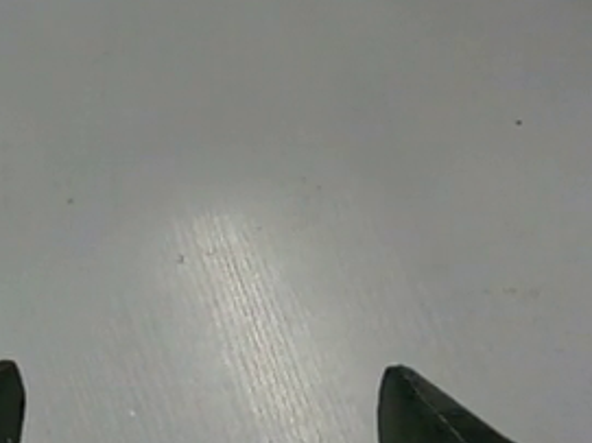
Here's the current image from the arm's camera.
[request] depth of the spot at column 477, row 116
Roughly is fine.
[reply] 41 cm from the camera.
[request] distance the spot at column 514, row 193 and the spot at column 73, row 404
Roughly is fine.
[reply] The distance is about 22 cm.
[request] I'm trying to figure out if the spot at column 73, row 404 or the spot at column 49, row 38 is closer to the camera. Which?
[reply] The closer one is the spot at column 73, row 404.
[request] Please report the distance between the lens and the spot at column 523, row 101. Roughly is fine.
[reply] Depth: 41 cm.
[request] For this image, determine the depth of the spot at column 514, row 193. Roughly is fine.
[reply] It's roughly 39 cm from the lens.
